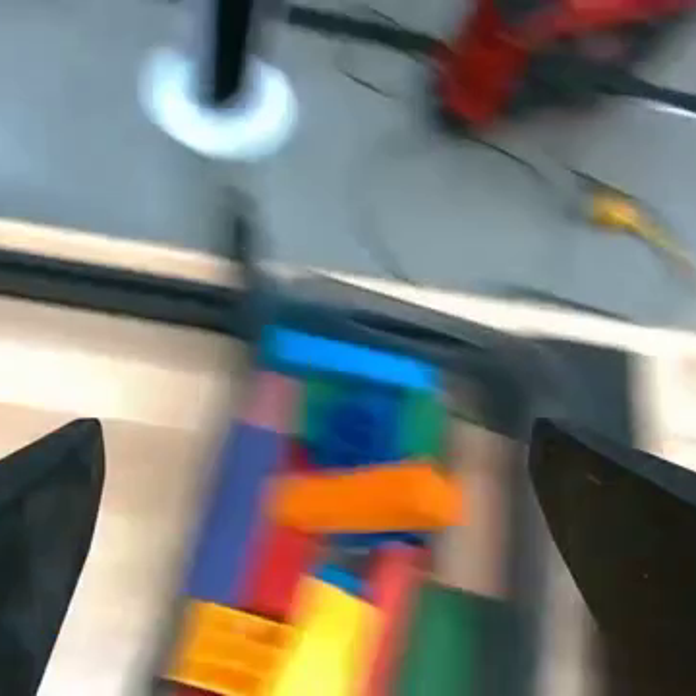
> The blurred orange block at (372, 497), left of the hand or right of it?
a: right
b: left
a
> How far is it, along the gripper's heading, from the fingertips to the blurred orange block at (372, 497)?
a: 7.6 centimeters
b: 4.6 centimeters
c: 12.4 centimeters
d: 2.8 centimeters
c
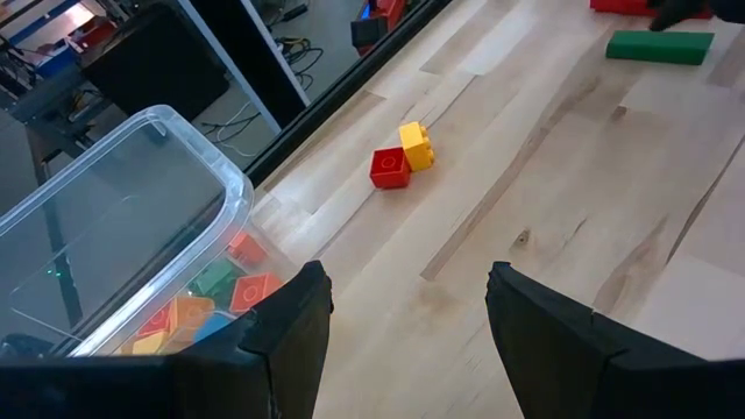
> The small yellow cube at (414, 147), left of the hand or right of it?
a: right
b: left
a
> How far is it, along the gripper's heading, from the fingertips to the small red cube at (390, 167)?
a: 13.3 centimeters
b: 24.3 centimeters
b
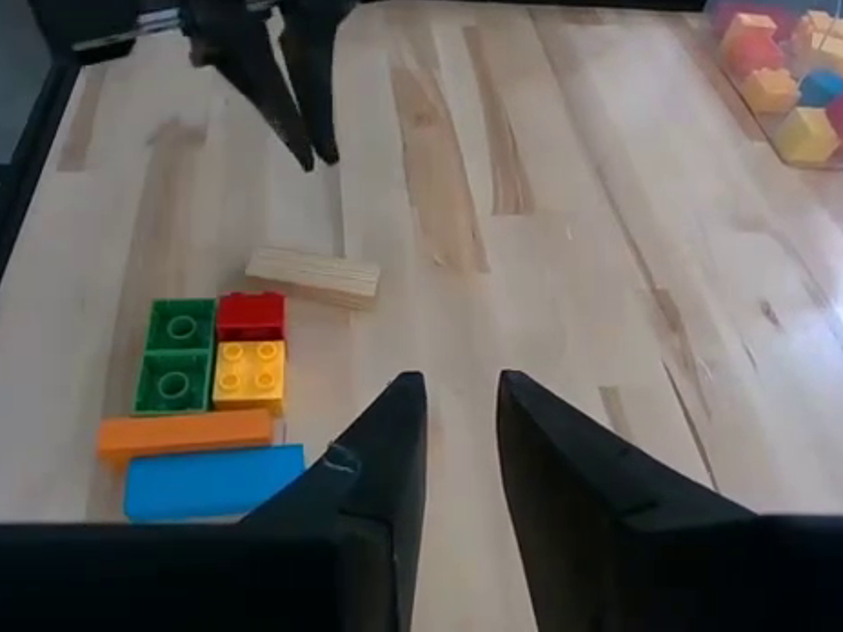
> The plain wooden block at (313, 273), left of the hand or right of it?
a: right
b: left
b
> How far is it, along the gripper's heading, from the fingertips to the plain wooden block at (313, 273)?
a: 22.9 centimeters
b: 3.5 centimeters
c: 6.5 centimeters
d: 12.2 centimeters
a
